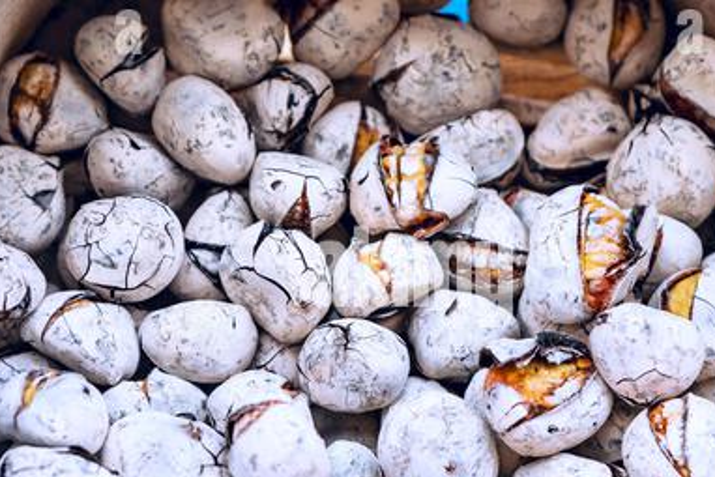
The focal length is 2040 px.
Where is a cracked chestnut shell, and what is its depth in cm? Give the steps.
Position in the image: (584, 257)
Endpoints: (525, 324), (641, 208)
Apparent size = √((641 - 525)² + (324 - 208)²) = 164 px
Actual size ≈ 3.8 cm
Depth = focal length × actual size / apparent size = 2040 × 3.8 / 164 = 47.3 cm
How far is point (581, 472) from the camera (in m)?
0.46
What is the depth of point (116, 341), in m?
0.48
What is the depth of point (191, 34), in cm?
50.1
